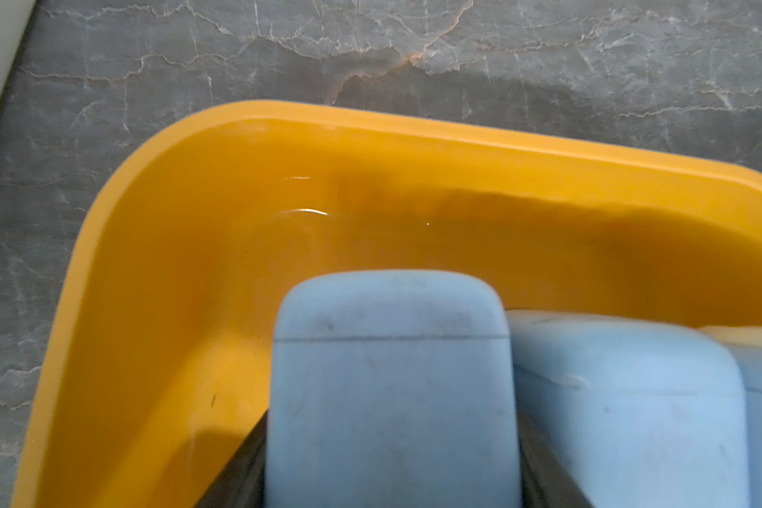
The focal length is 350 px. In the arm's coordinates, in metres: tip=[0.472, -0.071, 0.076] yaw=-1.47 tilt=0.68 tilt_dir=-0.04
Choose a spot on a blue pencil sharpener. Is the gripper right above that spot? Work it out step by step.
Blue pencil sharpener: pixel (391, 320)
Spot straight below the gripper: (389, 430)
Error right in the image ≈ -0.003 m
Error up in the image ≈ 0.028 m
Image right, in the arm's axes = (cos(yaw), sin(yaw)) = (cos(-1.47), sin(-1.47)) = (0.101, -0.995)
Image up, in the arm's axes = (-sin(yaw), cos(yaw)) = (0.995, 0.101)
Move = error right * image right + error up * image up = -0.003 * (0.101, -0.995) + 0.028 * (0.995, 0.101) = (0.028, 0.006) m
Goal = tip + move = (0.472, -0.071) + (0.028, 0.006) = (0.500, -0.065) m
Length of the move = sqrt(0.028^2 + 0.006^2) = 0.029 m
Lined up (within 0.02 m)? 0.029 >= 0.02, so no
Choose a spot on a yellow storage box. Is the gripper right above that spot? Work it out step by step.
Yellow storage box: pixel (265, 114)
Spot straight below the gripper: (389, 430)
Error right in the image ≈ -0.038 m
Error up in the image ≈ 0.085 m
Image right, in the arm's axes = (cos(yaw), sin(yaw)) = (cos(-1.47), sin(-1.47)) = (0.101, -0.995)
Image up, in the arm's axes = (-sin(yaw), cos(yaw)) = (0.995, 0.101)
Move = error right * image right + error up * image up = -0.038 * (0.101, -0.995) + 0.085 * (0.995, 0.101) = (0.081, 0.046) m
Goal = tip + move = (0.472, -0.071) + (0.081, 0.046) = (0.553, -0.025) m
Length of the move = sqrt(0.081^2 + 0.046^2) = 0.093 m
Lined up (within 0.02 m)? 0.093 >= 0.02, so no
